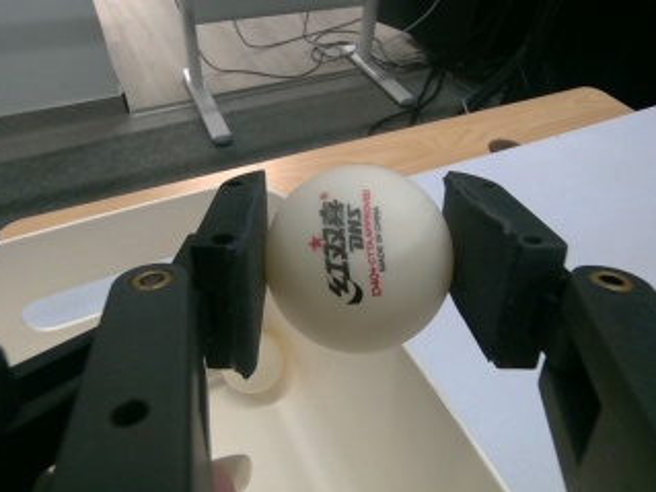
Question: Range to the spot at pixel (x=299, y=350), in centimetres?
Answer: 27.8 centimetres

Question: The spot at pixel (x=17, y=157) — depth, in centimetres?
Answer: 147.6 centimetres

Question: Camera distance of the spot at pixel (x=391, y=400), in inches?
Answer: 7.3 inches

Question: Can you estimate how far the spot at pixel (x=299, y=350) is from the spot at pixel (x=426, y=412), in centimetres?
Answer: 12.9 centimetres

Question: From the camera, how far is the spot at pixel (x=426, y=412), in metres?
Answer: 0.161 metres

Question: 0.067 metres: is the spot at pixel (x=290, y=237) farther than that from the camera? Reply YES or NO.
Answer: YES

